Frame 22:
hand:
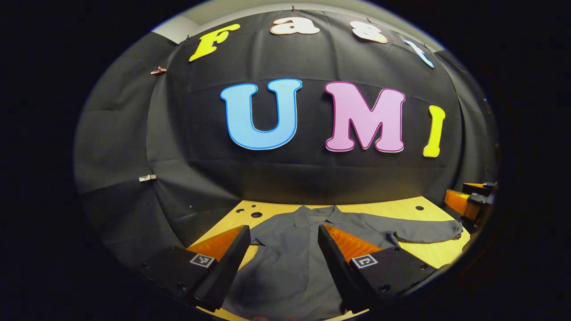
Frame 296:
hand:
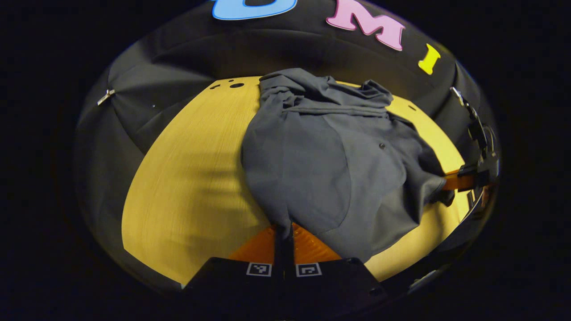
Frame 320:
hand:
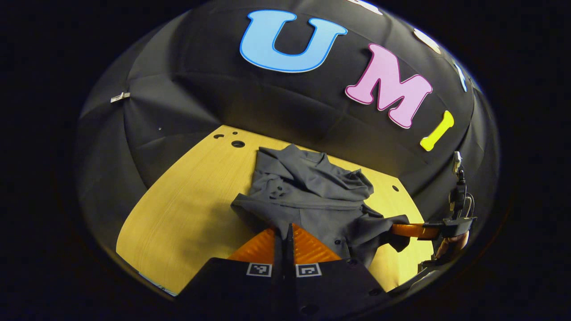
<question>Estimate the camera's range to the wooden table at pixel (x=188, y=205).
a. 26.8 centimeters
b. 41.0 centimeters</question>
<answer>a. 26.8 centimeters</answer>
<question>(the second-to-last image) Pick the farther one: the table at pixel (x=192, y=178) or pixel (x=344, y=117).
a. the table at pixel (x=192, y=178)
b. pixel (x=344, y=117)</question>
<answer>b. pixel (x=344, y=117)</answer>
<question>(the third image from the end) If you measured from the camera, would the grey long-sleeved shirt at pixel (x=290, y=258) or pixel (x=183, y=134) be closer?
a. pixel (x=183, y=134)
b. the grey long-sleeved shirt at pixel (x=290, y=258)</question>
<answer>b. the grey long-sleeved shirt at pixel (x=290, y=258)</answer>
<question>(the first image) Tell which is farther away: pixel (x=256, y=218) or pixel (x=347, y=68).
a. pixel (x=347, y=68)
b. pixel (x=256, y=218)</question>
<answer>b. pixel (x=256, y=218)</answer>
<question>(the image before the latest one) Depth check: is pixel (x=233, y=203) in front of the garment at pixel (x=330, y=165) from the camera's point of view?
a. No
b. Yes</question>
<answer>b. Yes</answer>
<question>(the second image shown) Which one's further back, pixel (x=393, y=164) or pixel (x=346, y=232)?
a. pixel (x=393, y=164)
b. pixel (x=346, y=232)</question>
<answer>a. pixel (x=393, y=164)</answer>
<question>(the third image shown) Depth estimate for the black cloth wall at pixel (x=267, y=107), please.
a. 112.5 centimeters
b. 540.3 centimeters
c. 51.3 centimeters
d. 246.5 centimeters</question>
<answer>c. 51.3 centimeters</answer>
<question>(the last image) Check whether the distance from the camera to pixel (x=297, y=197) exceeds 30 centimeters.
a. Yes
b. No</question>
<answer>a. Yes</answer>
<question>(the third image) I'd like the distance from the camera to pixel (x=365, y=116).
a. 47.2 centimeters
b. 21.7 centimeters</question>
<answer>a. 47.2 centimeters</answer>
